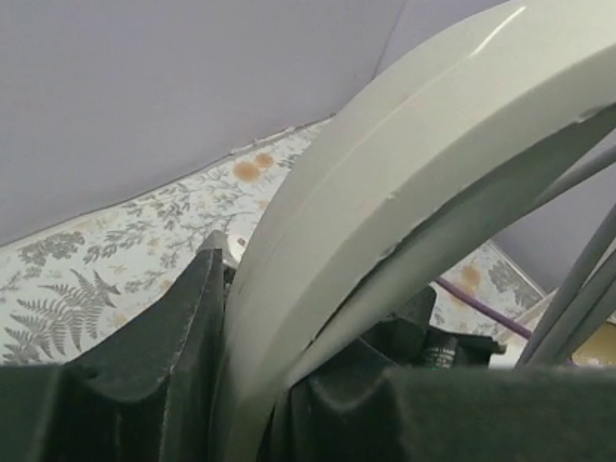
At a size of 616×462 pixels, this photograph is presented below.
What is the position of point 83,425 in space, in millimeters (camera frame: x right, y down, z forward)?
(-14, 13, 37)

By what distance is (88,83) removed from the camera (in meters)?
0.616

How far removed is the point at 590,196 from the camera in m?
0.829

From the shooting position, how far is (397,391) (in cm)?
3.6

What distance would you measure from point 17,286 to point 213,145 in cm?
34.4

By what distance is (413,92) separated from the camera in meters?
0.077

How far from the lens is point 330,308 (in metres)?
0.077

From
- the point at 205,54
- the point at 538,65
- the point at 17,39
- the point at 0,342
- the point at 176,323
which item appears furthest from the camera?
the point at 205,54

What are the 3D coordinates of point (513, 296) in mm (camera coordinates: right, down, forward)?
(293, 93, 874)

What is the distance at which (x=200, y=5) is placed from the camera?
64.1cm

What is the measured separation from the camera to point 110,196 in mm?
787

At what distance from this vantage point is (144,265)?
73.6 centimetres

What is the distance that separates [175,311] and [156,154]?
0.729 m

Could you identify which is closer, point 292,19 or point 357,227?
point 357,227

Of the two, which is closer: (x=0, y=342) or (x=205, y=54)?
(x=0, y=342)

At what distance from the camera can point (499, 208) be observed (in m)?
0.079

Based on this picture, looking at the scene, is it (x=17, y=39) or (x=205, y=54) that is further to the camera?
(x=205, y=54)

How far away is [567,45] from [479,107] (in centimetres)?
1.2

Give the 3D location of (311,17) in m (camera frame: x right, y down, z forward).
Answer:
(0.005, -0.294, 0.787)

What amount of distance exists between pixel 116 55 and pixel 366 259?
2.013 ft

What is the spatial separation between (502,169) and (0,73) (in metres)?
0.580

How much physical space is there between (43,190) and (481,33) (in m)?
0.709

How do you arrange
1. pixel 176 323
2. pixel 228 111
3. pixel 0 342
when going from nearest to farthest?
pixel 176 323
pixel 0 342
pixel 228 111
